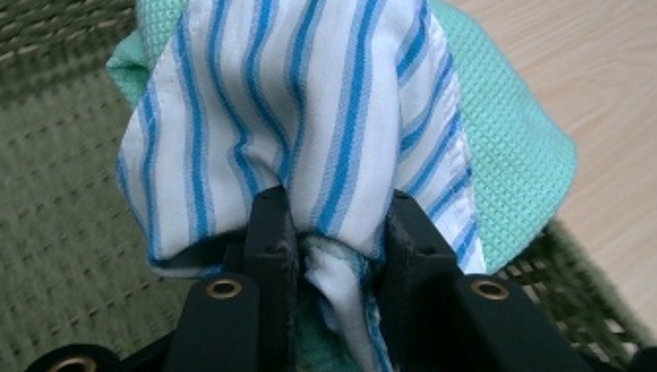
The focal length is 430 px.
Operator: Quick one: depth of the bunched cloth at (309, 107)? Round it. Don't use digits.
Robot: Eight centimetres
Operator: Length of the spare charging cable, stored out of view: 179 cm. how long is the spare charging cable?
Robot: The spare charging cable is 179 cm long.
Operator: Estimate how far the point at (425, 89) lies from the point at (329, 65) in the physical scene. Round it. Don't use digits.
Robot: Two centimetres
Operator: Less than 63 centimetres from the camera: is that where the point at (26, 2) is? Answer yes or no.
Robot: Yes
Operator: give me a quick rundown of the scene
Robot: Two black gripper fingers are pinching a piece of fabric in the middle of the view. Another piece of fabric lies behind it, with a green woven surface underneath. Pale wood-look flooring or tabletop shows at the right.
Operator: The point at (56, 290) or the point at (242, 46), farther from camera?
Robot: The point at (56, 290)
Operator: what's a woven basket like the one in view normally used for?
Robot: It's normally used for holding or storing household items such as laundry.
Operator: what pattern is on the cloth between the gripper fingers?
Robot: It has blue stripes on a white background.
